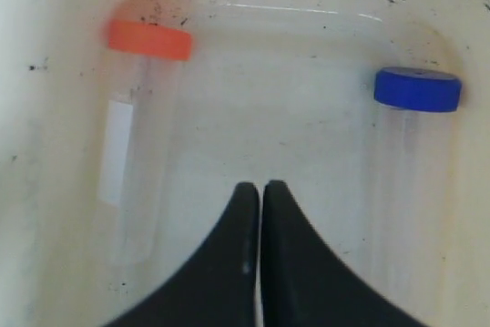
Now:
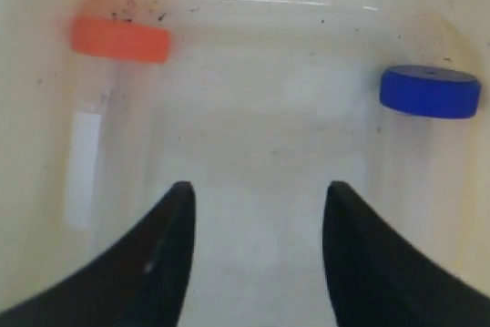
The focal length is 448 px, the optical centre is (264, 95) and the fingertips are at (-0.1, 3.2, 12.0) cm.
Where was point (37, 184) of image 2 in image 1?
[77, 163]
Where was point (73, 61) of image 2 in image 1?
[107, 58]
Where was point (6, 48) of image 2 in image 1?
[58, 44]
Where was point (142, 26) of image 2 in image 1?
[168, 29]
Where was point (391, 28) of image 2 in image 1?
[384, 34]
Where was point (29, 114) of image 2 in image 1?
[73, 102]
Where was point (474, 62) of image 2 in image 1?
[456, 64]
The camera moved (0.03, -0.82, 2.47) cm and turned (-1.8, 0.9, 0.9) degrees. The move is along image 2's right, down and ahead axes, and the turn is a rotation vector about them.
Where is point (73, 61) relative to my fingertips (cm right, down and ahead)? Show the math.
Match in image 1: (107, 58)
Lens distortion: small
Without the rotation = (107, 58) rotated by (1.8, -0.9, -0.9) degrees = (98, 46)
Parallax in x = 98 − 73 = 25 px
Pixels from centre = 98 − 264 = -166 px
Depth = (focal length × move right − pixels from centre × move ahead) ÷ parallax = (448 × 0.03 − (-166) × 2.47) ÷ 25 = (13.44 − (-410.02)) ÷ 25 = 423.46 ÷ 25 = 16.9 cm
Right of the camera = (x − centre x) × depth ÷ focal length = (73 − 264) × 16.9 ÷ 448 = -7.2 cm
Down from the camera = (y − centre y) × depth ÷ focal length = (61 − 95) × 16.9 ÷ 448 = -1.3 cm
Offset = (right, down, depth) − fingertips = (-7.2, -1.3, 16.9) − (-0.1, 3.2, 12.0) = (-7.1, -4.5, 4.9) cm
Would closing now pinch that exact spot? no
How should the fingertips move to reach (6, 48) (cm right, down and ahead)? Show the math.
Match in image 1: (58, 44)
Lens distortion: small
Without the rotation = (58, 44) rotated by (1.8, -0.9, -0.9) degrees = (48, 33)
Parallax in x = 48 − 6 = 42 px
Pixels from centre = 48 − 264 = -216 px
Depth = (focal length × move right − pixels from centre × move ahead) ÷ parallax = (448 × 0.03 − (-216) × 2.47) ÷ 42 = (13.44 − (-533.52)) ÷ 42 = 546.96 ÷ 42 = 13.0 cm
Right of the camera = (x − centre x) × depth ÷ focal length = (6 − 264) × 13.0 ÷ 448 = -7.5 cm
Down from the camera = (y − centre y) × depth ÷ focal length = (48 − 95) × 13.0 ÷ 448 = -1.4 cm
Offset = (right, down, depth) − fingertips = (-7.5, -1.4, 13.0) − (-0.1, 3.2, 12.0) = (-7.4, -4.6, 1.0) cm
Would closing now pinch that exact spot? no
